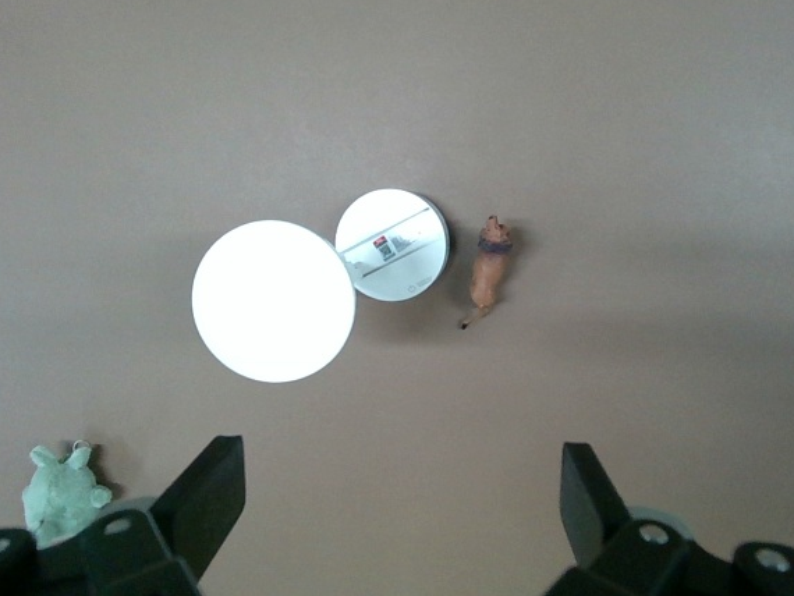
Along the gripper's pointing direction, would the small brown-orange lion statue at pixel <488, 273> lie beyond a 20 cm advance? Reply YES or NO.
YES
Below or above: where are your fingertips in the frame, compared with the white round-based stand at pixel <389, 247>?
below
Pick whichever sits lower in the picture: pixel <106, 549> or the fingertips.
pixel <106, 549>
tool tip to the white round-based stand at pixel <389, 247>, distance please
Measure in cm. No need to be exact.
42
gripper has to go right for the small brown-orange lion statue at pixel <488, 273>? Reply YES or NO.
YES
